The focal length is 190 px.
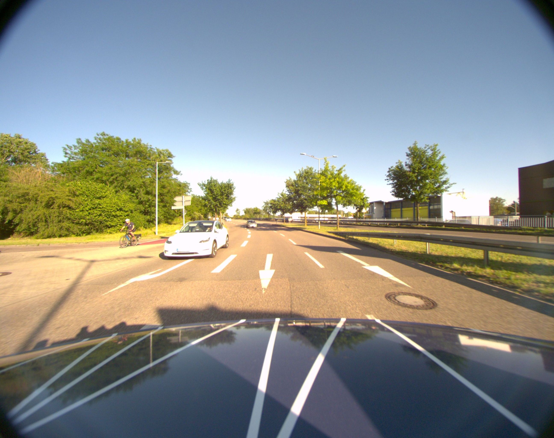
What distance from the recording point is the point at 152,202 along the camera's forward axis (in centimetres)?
2757

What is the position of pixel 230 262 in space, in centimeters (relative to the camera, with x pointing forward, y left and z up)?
(796, 194, -168)

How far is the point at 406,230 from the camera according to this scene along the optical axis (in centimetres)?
2326

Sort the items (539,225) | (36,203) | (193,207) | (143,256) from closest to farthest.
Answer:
(143,256) → (539,225) → (36,203) → (193,207)

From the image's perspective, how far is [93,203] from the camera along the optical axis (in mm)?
19482

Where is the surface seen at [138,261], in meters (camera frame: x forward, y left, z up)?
(8.23, 5.89, -1.72)

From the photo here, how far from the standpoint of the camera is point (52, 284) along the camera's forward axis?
5.37 meters

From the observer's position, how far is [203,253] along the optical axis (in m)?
7.67

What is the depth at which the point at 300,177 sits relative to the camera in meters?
32.1

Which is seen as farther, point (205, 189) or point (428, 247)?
point (205, 189)

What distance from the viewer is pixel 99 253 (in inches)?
411

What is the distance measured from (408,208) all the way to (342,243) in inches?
1463

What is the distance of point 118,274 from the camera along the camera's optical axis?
21.1 ft

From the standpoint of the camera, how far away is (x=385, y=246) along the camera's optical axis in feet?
31.2

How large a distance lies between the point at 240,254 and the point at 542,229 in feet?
75.0

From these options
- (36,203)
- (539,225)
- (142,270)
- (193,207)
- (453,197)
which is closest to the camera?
(142,270)

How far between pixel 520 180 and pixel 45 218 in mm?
48352

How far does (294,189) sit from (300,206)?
8.06 m

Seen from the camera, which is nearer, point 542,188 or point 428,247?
point 428,247

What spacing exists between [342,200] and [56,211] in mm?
26586

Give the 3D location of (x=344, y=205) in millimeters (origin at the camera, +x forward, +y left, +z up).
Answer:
(19329, -6592, 1529)

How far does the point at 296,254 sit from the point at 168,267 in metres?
5.29

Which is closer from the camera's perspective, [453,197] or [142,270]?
[142,270]
